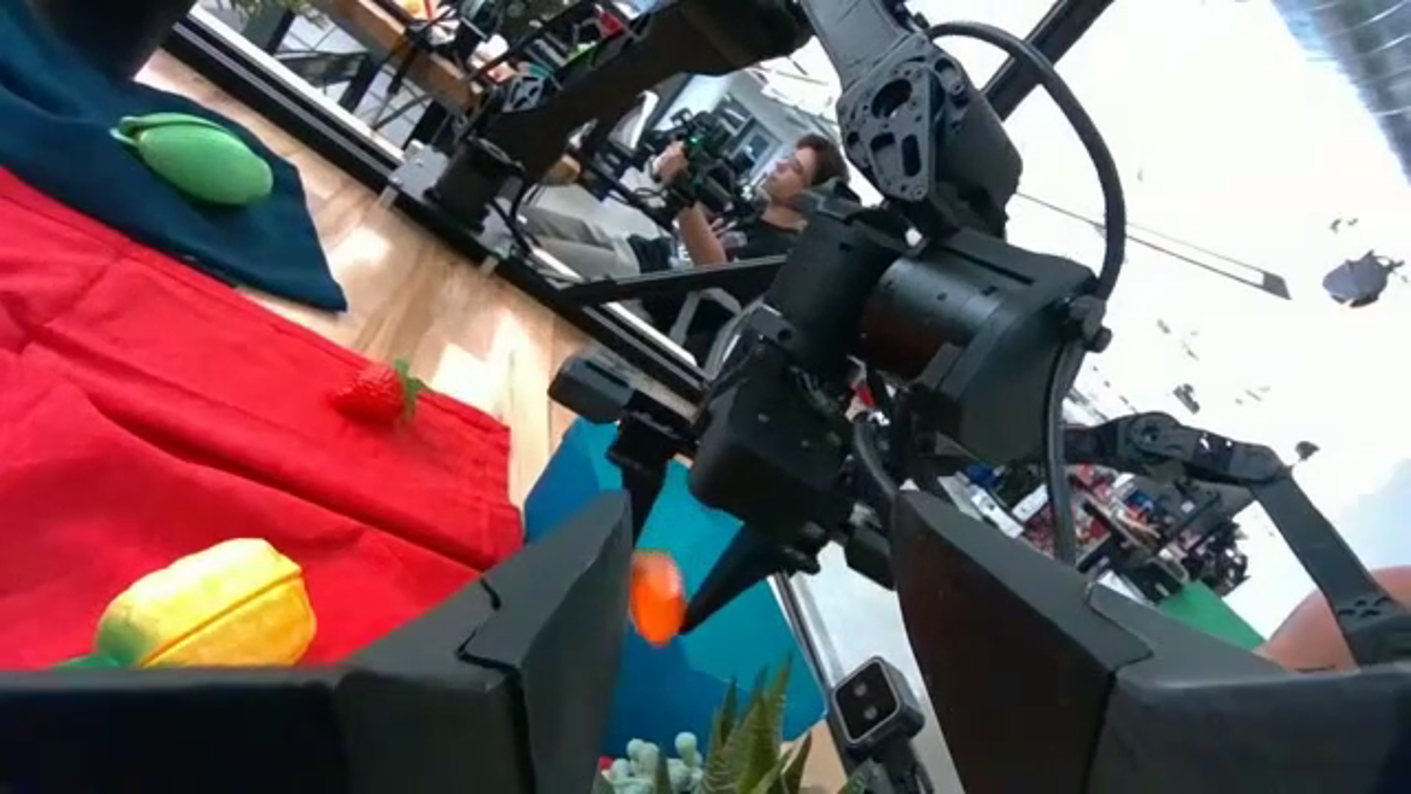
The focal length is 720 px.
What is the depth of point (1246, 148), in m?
3.103
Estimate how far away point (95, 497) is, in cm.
24.0
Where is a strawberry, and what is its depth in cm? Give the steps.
Position in the image: (375, 400)
Edges: (356, 419), (406, 373)
Size in pixels = √((406 − 356)² + (419 − 373)²) = 68 px
True size ≈ 3.6 cm
Distance = focal length × true size ÷ size in pixels = 720 × 3.6 ÷ 68 = 38.1 cm
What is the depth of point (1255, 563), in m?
3.282
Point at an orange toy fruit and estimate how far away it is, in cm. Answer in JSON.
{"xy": [658, 587], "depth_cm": 34.1}
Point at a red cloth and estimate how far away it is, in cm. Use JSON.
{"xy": [179, 444], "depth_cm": 28.6}
